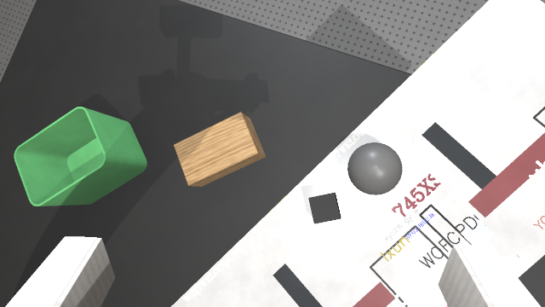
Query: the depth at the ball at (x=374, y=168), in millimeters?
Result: Around 345 mm.
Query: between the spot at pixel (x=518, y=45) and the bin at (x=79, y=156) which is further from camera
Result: The bin at (x=79, y=156) is further away.
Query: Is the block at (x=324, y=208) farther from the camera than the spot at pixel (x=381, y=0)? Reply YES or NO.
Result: NO
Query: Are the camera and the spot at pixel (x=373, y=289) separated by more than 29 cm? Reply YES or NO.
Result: YES
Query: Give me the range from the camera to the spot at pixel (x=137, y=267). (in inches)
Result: Roughly 17.8 in.
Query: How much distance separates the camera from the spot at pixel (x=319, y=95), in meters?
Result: About 0.425 m.
